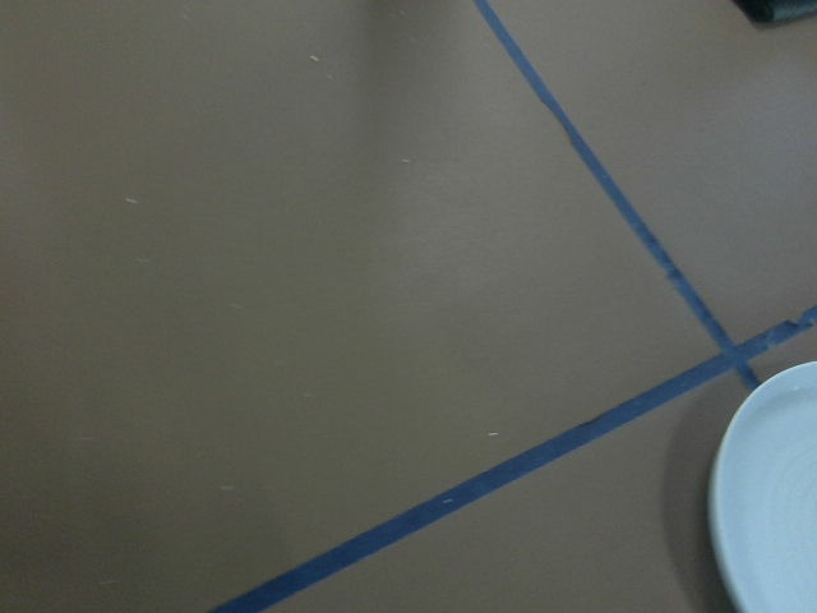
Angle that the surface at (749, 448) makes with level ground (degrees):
25
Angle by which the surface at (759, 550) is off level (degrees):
5
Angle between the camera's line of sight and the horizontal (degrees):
65
